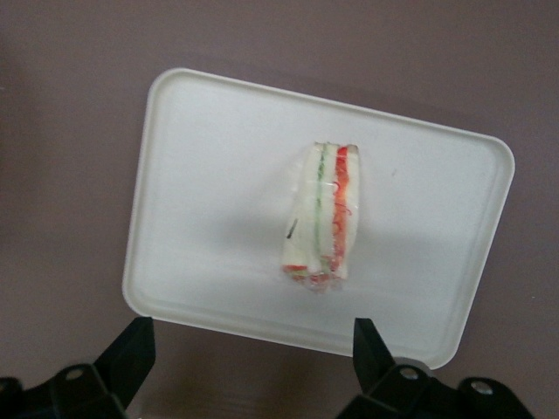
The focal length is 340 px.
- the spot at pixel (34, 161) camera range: 13.9 inches.
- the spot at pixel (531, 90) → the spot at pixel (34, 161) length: 20.3 inches.
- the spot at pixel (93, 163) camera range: 13.9 inches.
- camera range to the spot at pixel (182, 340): 15.2 inches.
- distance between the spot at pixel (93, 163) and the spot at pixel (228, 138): 5.7 inches.
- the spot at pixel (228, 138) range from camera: 13.6 inches.
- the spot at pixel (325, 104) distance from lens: 13.5 inches.
